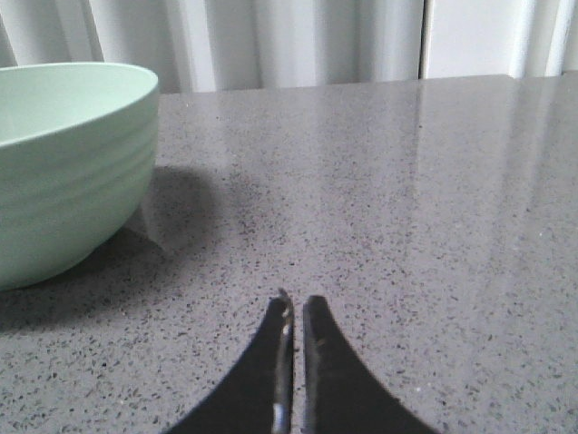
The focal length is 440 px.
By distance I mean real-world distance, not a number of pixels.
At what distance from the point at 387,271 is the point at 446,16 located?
0.452m

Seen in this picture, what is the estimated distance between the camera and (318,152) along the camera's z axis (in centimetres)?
41.1

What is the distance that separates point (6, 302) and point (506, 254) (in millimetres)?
280

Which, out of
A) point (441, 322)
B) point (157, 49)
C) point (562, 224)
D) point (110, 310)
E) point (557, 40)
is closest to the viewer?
point (441, 322)

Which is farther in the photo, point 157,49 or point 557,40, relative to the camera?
point 157,49

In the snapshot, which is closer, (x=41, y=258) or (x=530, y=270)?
(x=41, y=258)

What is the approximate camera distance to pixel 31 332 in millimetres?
224

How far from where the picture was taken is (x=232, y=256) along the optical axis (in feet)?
0.891

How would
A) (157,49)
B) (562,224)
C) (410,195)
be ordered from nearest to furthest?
(562,224) < (410,195) < (157,49)

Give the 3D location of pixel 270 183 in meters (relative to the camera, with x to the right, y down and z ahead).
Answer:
(-0.015, -0.027, 0.358)

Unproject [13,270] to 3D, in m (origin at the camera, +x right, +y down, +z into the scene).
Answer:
(-0.131, 0.025, 0.215)

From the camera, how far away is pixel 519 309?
218 millimetres

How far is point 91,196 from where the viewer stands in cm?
21.7

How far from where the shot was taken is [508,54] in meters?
0.581

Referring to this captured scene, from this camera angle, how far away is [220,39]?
1.996ft

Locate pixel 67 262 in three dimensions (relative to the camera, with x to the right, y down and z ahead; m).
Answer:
(-0.119, 0.025, 0.243)

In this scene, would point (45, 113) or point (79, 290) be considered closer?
point (79, 290)

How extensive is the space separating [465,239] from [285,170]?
0.163m

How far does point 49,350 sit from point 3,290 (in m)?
0.054

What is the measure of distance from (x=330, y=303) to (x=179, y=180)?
0.660 feet

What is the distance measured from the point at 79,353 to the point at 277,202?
0.166 metres

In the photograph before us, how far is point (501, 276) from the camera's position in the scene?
24.1 cm

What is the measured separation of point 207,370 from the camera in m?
0.197
